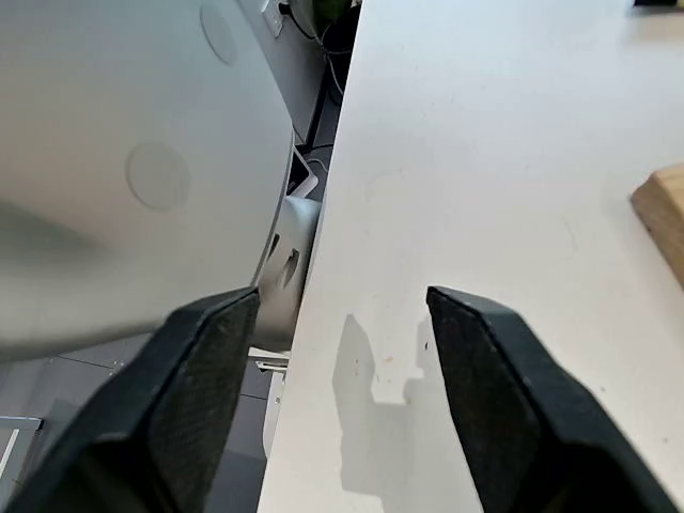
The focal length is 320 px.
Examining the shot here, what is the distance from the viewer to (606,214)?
156 millimetres

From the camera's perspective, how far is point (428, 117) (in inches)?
8.78

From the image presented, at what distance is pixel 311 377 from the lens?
17.4 centimetres

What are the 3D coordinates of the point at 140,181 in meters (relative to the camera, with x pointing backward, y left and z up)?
(-0.092, 0.057, 0.027)

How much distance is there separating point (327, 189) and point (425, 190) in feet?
0.22

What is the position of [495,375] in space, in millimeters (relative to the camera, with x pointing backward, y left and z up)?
(-62, -29, -19)

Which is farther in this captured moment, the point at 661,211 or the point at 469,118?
the point at 469,118

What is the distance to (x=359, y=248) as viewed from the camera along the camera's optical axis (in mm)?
198

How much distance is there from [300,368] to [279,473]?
0.05 m

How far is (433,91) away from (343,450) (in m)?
0.24

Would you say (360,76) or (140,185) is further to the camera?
(360,76)

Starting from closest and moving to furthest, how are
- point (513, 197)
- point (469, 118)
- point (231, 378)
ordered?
point (231, 378), point (513, 197), point (469, 118)

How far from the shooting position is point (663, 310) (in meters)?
0.13

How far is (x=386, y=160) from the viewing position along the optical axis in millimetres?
220

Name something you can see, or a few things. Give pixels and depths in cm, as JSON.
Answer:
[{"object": "seat board", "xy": [664, 208], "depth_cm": 13.4}]

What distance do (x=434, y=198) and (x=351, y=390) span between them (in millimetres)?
119

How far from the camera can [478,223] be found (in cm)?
17.6

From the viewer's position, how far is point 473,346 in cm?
7.0
